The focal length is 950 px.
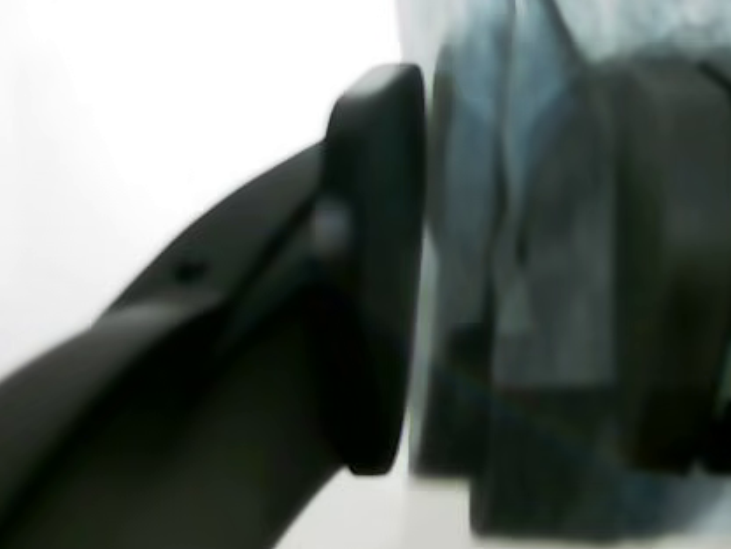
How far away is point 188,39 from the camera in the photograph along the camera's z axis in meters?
0.141

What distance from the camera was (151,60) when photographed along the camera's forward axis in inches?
5.66

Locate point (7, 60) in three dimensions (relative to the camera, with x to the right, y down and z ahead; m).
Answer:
(-0.051, -0.032, 0.150)

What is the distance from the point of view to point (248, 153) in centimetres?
14.5

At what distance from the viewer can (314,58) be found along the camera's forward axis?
0.447 ft

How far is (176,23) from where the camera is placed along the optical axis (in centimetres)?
14.0

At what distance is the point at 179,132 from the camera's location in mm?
147

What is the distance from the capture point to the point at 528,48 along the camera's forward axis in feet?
0.365

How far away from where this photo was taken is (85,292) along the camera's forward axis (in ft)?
0.530

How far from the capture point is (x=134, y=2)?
141mm
